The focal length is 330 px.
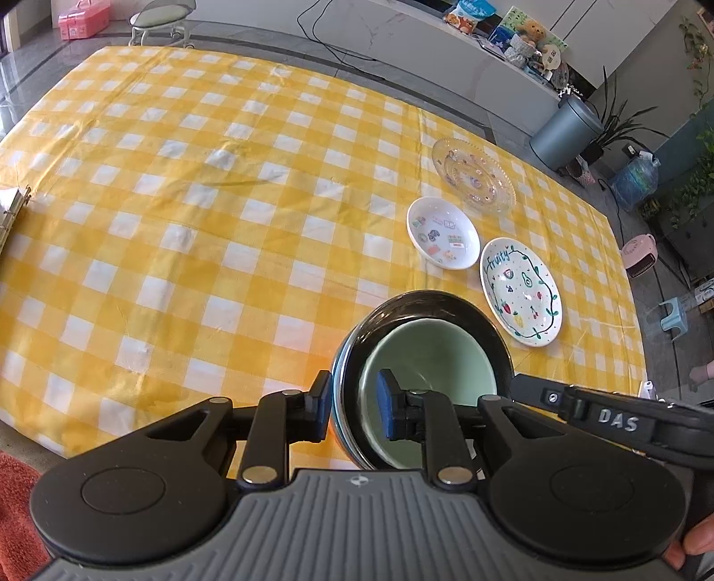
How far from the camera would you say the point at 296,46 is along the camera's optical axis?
3.956ft

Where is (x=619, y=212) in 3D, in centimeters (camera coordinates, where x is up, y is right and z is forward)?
(59.4, 180.7, 172.7)

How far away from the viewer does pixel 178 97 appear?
344mm

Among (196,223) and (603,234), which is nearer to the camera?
(196,223)

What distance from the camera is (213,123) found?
1.126 ft

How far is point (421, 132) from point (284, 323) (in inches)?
14.59

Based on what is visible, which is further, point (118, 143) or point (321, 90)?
point (321, 90)

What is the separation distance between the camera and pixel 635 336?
485mm

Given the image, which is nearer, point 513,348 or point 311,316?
point 311,316

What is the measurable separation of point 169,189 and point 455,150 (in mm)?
402

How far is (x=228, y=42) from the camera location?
1085mm

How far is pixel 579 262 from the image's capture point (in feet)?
1.60

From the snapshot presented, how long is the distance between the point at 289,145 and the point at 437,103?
1.30m

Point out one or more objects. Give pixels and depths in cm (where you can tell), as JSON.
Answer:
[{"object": "pale green bowl", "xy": [429, 358], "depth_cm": 20.2}, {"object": "yellow checked table", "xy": [223, 201], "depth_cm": 30.6}, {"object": "black bowl", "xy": [446, 306], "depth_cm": 20.9}, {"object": "grey bin", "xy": [565, 130], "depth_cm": 130.2}, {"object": "binder", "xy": [11, 210]}]

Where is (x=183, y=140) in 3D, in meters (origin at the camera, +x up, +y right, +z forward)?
(0.185, -0.205, 0.319)

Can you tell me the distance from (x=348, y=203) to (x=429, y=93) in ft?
4.54

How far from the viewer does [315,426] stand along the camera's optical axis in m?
0.10

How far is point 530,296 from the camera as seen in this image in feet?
1.29
